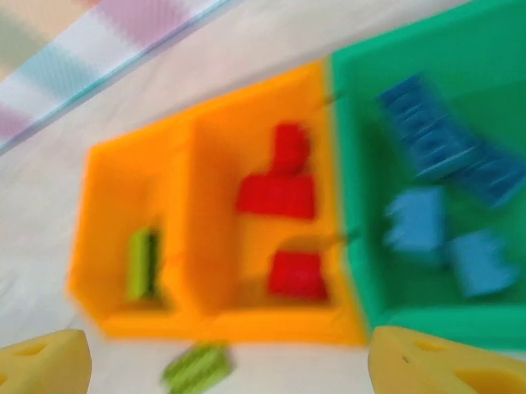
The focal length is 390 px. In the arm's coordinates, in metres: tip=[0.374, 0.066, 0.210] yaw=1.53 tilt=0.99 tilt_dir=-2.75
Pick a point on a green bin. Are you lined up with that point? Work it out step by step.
Green bin: pixel (444, 328)
Where the gripper would land if lowered vertically: (398, 356)
Error right in the image ≈ 0.034 m
Error up in the image ≈ 0.012 m
Image right, in the arm's axes = (cos(yaw), sin(yaw)) = (cos(1.53), sin(1.53)) = (0.041, 0.999)
Image up, in the arm's axes = (-sin(yaw), cos(yaw)) = (-0.999, 0.041)
Move = error right * image right + error up * image up = 0.034 * (0.041, 0.999) + 0.012 * (-0.999, 0.041) = (-0.011, 0.034) m
New position = tip + move = (0.374, 0.066) + (-0.011, 0.034) = (0.363, 0.100) m
Length of the move = sqrt((-0.011)^2 + 0.034^2) = 0.036 m
Lined up (within 0.02 m)? 0.036 >= 0.02, so no
